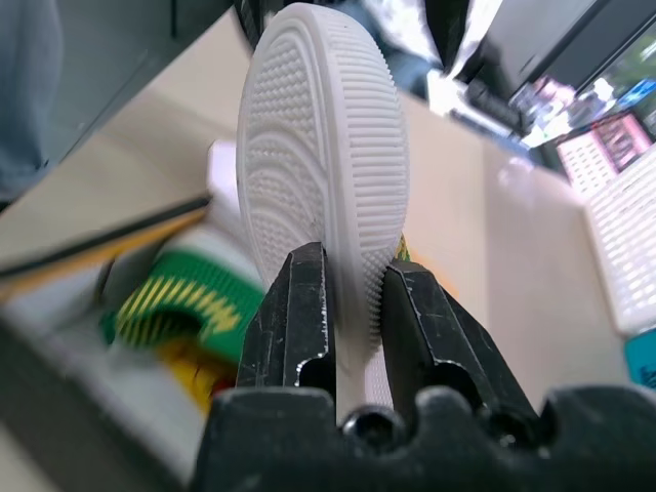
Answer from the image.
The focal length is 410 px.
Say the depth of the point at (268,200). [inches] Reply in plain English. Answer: The point at (268,200) has a depth from the camera of 4.8in.
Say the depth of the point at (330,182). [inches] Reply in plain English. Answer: The point at (330,182) has a depth from the camera of 3.3in.
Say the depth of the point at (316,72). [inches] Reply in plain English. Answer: The point at (316,72) has a depth from the camera of 3.4in.
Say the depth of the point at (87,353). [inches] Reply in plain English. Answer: The point at (87,353) has a depth from the camera of 7.5in.
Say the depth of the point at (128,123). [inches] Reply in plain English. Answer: The point at (128,123) has a depth from the camera of 12.5in.
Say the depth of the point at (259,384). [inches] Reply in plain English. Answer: The point at (259,384) has a depth from the camera of 2.5in.
